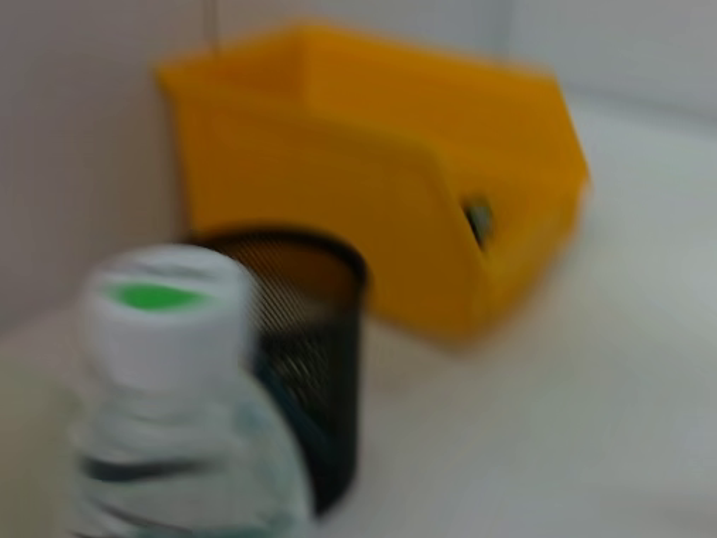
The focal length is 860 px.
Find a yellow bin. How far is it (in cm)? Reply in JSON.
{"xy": [344, 133], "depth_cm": 42.9}
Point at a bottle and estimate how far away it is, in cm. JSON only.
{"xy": [190, 504], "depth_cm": 18.9}
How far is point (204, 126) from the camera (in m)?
0.49
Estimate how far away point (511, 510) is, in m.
0.37
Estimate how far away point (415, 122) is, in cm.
55.8
